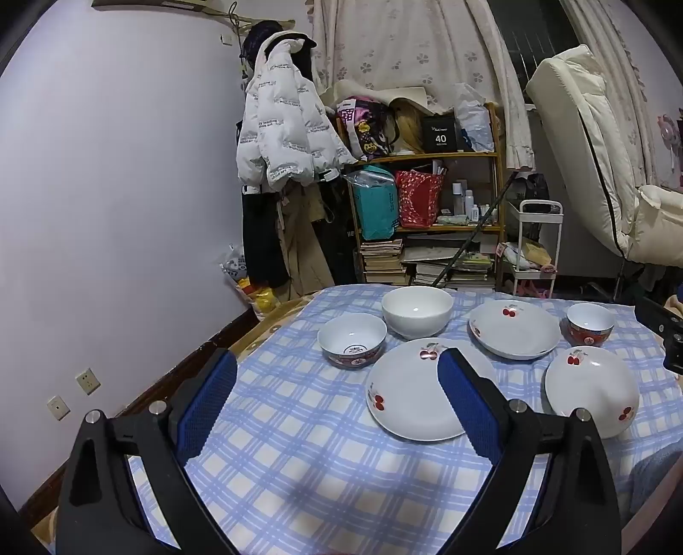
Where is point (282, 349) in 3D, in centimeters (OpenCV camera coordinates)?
(-11.0, 14.2, 49.9)

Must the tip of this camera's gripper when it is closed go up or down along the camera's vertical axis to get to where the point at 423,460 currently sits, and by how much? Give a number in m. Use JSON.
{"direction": "down", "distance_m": 0.180}

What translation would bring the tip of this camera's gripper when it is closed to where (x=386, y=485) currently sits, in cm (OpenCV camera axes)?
(5.4, 19.7, 9.3)

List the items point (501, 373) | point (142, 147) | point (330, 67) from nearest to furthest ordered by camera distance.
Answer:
point (501, 373)
point (142, 147)
point (330, 67)

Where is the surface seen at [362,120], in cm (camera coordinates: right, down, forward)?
(10.1, -66.3, 96.9)

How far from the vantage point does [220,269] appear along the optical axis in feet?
3.998

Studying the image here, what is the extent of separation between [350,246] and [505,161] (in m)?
0.841

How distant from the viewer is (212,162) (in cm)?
112.0

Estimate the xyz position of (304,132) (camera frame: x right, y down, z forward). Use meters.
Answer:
(-0.127, -0.551, 0.885)

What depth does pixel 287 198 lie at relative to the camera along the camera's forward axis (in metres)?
1.116

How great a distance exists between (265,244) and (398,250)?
59.7cm

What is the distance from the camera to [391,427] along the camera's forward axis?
0.284m

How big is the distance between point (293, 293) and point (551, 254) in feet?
4.772

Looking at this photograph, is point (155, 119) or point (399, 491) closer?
point (399, 491)

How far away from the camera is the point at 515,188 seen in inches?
33.44

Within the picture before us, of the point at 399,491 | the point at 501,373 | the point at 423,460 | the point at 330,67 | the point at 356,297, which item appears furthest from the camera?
the point at 330,67

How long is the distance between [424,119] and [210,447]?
1.241 meters

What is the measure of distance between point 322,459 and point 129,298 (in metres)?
1.007

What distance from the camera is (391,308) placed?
1.650 ft

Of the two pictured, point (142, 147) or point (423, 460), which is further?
point (142, 147)

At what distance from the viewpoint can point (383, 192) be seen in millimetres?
1049

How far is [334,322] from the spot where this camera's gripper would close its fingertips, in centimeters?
33.6

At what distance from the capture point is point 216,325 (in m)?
1.219

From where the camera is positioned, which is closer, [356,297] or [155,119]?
[356,297]

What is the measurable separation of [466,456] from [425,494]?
6.9 cm

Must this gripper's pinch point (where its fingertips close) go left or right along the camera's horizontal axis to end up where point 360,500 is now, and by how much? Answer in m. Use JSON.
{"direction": "right", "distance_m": 0.025}

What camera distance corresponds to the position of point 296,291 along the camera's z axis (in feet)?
4.259
